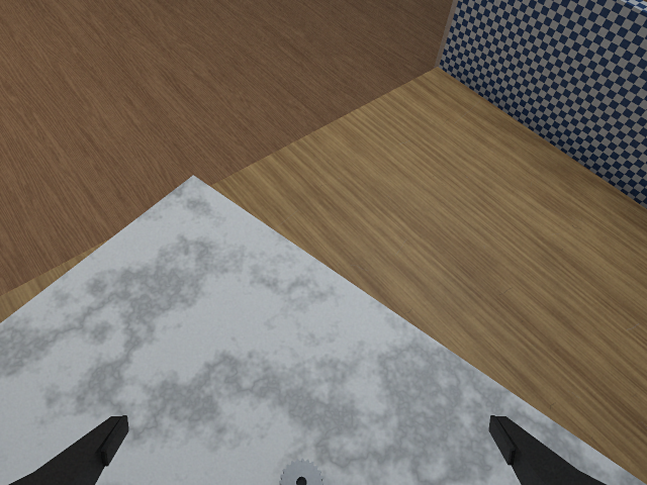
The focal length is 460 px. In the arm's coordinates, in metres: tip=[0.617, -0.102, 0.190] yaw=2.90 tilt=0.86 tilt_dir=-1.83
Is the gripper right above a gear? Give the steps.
Gear: at (301, 473)
Spot straight below the gripper: below the image
Error right in the image ≈ 0.000 m
Error up in the image ≈ 0.018 m
Image right, in the arm's axes = (cos(yaw), sin(yaw)) = (cos(2.90), sin(2.90)) = (-0.971, 0.239)
Image up, in the arm's axes = (-sin(yaw), cos(yaw)) = (-0.239, -0.971)
Move = error right × image right + error up × image up = 0.000 × (-0.971, 0.239) + 0.018 × (-0.239, -0.971) = (-0.004, -0.017) m
Target = tip + move = (0.617, -0.102) + (-0.004, -0.017) = (0.613, -0.119) m
Length of the move = √((-0.004)² + (-0.017)²) = 0.017 m
Lined up (within 0.02 m)? 0.017 < 0.02, so yes
